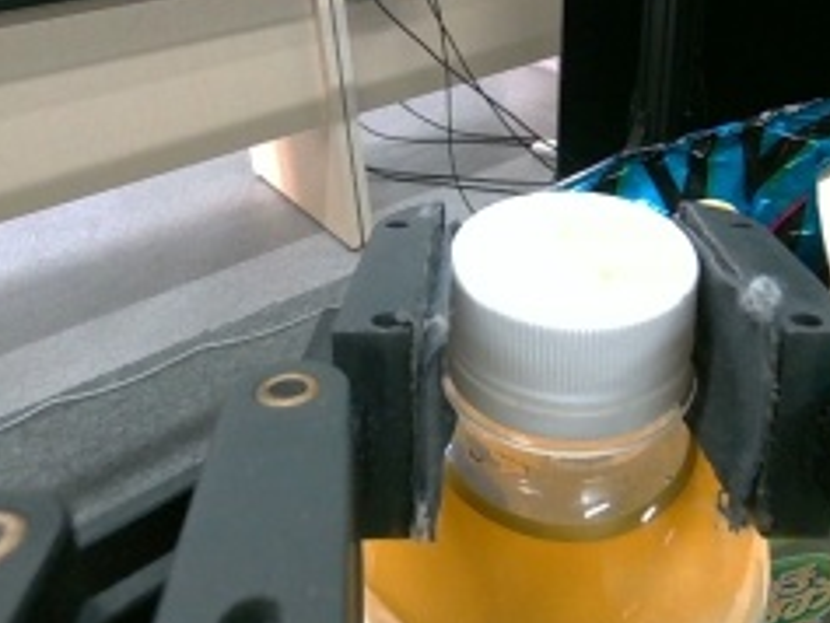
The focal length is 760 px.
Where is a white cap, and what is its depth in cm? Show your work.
Location: (607, 302)
Endpoints: (454, 312), (692, 320)
Apparent size = √((692 - 454)² + (320 - 312)²) = 238 px
Physical size ≈ 2.5 cm
Distance = focal length × physical size / apparent size = 760 × 2.5 / 238 = 8.0 cm
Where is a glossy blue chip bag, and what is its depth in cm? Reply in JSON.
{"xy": [754, 162], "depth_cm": 26.2}
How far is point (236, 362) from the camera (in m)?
1.488
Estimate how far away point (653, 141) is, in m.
1.506
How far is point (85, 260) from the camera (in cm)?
180.2
